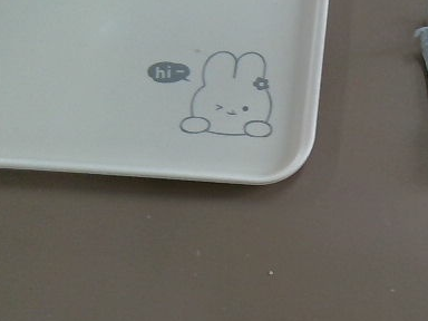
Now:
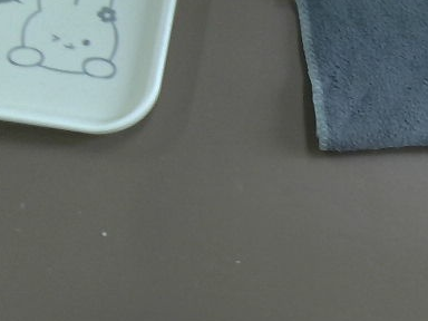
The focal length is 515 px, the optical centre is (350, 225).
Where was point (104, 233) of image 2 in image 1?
[271, 272]
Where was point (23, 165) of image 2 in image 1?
[200, 217]
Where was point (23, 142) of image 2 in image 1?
[199, 196]
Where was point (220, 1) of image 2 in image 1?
[354, 63]
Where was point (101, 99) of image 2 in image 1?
[262, 155]
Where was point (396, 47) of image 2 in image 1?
out of view
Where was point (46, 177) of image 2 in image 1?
[220, 226]
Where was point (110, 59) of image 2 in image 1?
[267, 121]
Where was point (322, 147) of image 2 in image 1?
out of view
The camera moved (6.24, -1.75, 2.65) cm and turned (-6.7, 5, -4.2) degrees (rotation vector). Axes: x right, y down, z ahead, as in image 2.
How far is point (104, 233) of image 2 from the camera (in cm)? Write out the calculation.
Same point in image 1: (271, 272)
Lens distortion: small
With the camera's turn undone = (271, 272) rotated by (6.7, -5, 4.2) degrees = (223, 204)
Parallax in x = 223 - 104 = 119 px
Pixels from centre = 223 - 350 = -127 px
Depth = (focal length · move right - pixels from centre · move ahead) / parallax = (515 · 6.24 - (-127) · 2.65) / 119 = (3213.6 - (-336.55)) / 119 = 3550.15 / 119 = 29.8 cm
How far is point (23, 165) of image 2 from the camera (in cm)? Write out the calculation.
Same point in image 1: (200, 217)
Lens distortion: small
With the camera's turn undone = (200, 217) rotated by (6.7, -5, 4.2) degrees = (151, 142)
Parallax in x = 151 - 23 = 128 px
Pixels from centre = 151 - 350 = -199 px
Depth = (focal length · move right - pixels from centre · move ahead) / parallax = (515 · 6.24 - (-199) · 2.65) / 128 = (3213.6 - (-527.35)) / 128 = 3740.95 / 128 = 29.2 cm
